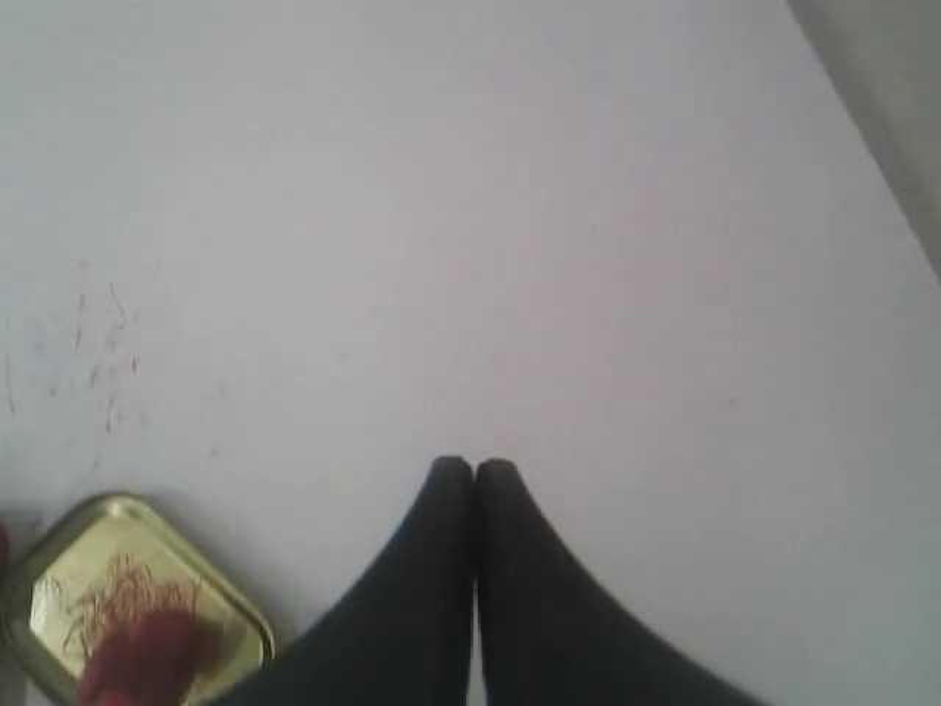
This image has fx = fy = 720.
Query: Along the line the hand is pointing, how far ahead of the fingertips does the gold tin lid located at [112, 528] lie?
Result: Approximately 19.9 centimeters
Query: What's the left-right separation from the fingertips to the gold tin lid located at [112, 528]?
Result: 17.2 centimeters to the left
